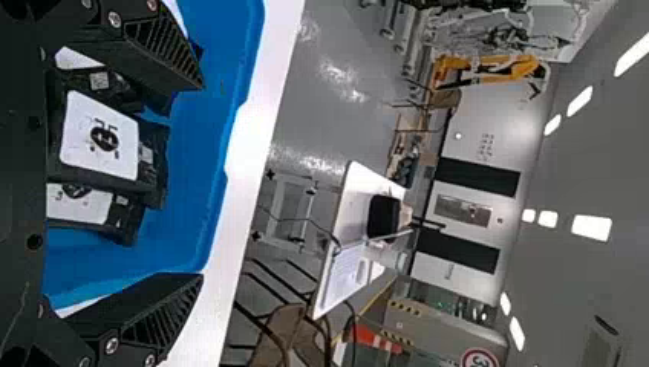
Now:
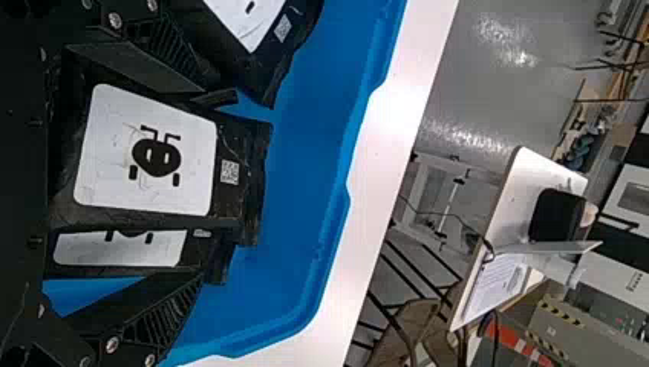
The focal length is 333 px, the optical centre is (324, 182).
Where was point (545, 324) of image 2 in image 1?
[395, 320]
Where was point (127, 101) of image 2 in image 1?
[87, 103]
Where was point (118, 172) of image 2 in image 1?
[83, 145]
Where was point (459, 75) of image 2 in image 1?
[306, 107]
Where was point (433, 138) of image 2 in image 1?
[288, 161]
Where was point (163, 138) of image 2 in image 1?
[107, 127]
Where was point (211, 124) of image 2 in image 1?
[134, 123]
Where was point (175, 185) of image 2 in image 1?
[116, 158]
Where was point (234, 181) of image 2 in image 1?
[150, 161]
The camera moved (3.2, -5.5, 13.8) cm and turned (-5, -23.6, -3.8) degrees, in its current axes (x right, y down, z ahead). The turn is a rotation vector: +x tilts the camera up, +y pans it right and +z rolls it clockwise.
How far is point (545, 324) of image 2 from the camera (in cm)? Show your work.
Match in image 1: (395, 320)
Lens distortion: small
Without the rotation = (395, 320) rotated by (5, 23.6, 3.8) degrees = (546, 319)
Disparity in y = 319 - 324 = -5 px, too small to triangulate
Depth ~ 665.6 cm
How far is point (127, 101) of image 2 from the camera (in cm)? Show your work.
Match in image 1: (87, 103)
Lens distortion: small
Without the rotation = (87, 103) rotated by (5, 23.6, 3.8) degrees = (257, 78)
Disparity in x = 257 - 127 = 130 px
Pixels from centre = 257 - 324 = -67 px
Depth = (focal length * move right - pixels from centre * move ahead) / disparity = (333 * 3.2 - (-67) * 13.8) / 130 = (1065.6 - (-924.6)) / 130 = 1990.2 / 130 = 15.3 cm
